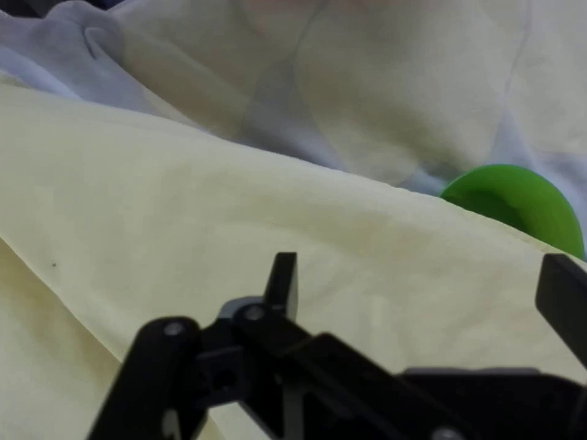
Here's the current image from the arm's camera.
excess range of the spot at pixel column 387, row 156 relative to the spot at pixel column 192, row 161: 9.0 centimeters
measured depth of the spot at pixel column 173, row 84: 28.9 centimeters
the spot at pixel column 503, row 252 distance from lens: 25.8 centimeters
the spot at pixel column 516, row 99 observed depth: 32.7 centimeters
farthest of the spot at pixel column 254, row 264 and the spot at pixel column 175, row 20: the spot at pixel column 175, row 20
dist the spot at pixel column 516, row 99 to the spot at pixel column 173, row 84: 24.6 centimeters
